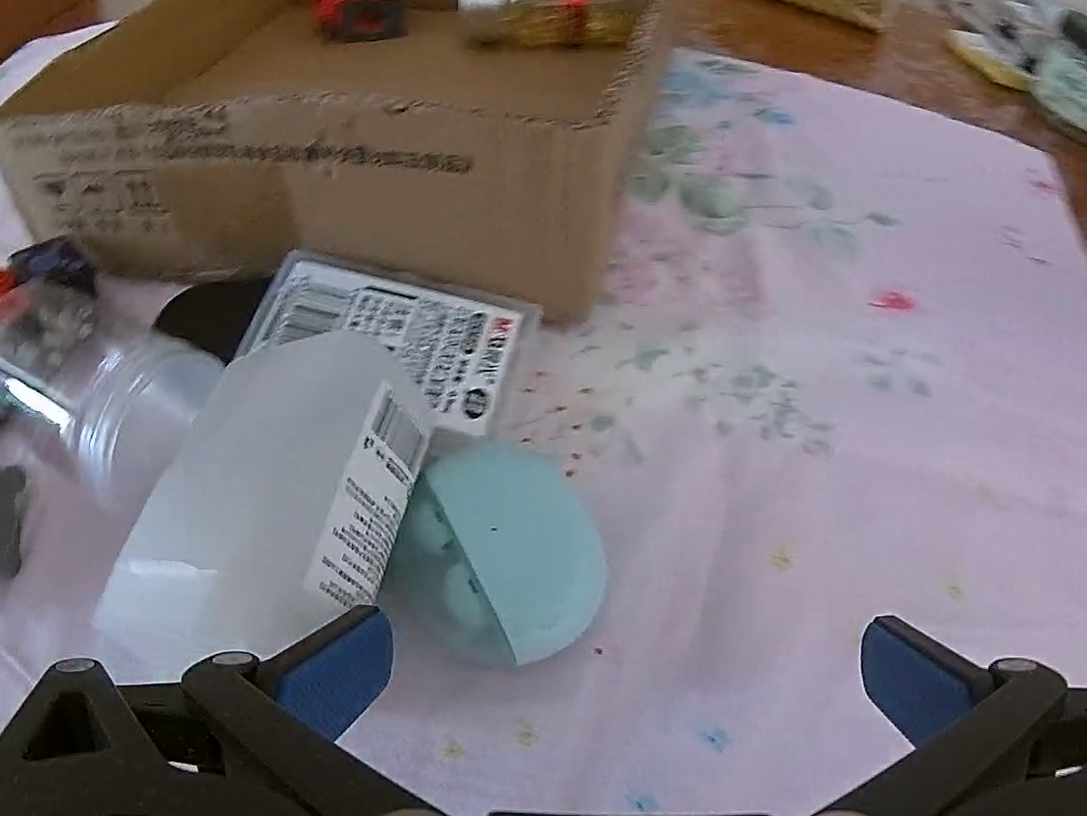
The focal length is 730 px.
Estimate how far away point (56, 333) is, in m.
0.185
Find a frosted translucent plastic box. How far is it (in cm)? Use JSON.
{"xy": [261, 483], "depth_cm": 14.2}
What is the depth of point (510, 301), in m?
0.222
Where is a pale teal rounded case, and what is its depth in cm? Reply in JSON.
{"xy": [520, 549], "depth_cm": 16.9}
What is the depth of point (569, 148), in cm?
17.8
